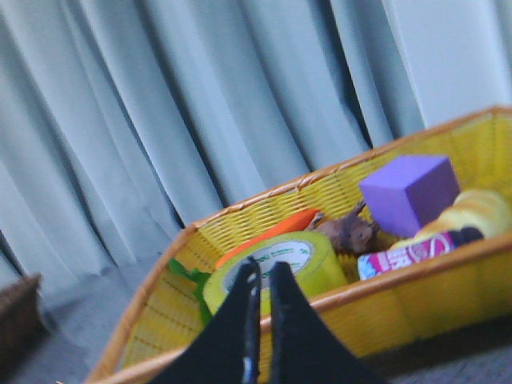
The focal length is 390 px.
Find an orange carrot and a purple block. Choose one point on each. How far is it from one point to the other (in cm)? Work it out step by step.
Orange carrot: at (299, 220), depth ~ 43.3 cm
Purple block: at (406, 195), depth ~ 33.8 cm
Difference across the image ~ 8.7 cm
Depth difference = 43.3 - 33.8 = 9.5 cm
Straight-line distance = sqrt(difference across the image**2 + depth difference**2) = sqrt(8.7**2 + 9.5**2) = 12.9 cm
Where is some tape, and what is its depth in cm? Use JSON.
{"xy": [306, 250], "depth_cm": 32.6}
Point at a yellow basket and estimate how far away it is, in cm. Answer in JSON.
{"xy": [430, 298], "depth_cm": 21.2}
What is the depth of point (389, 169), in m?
0.387
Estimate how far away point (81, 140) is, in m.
0.639
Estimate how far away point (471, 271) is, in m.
0.199
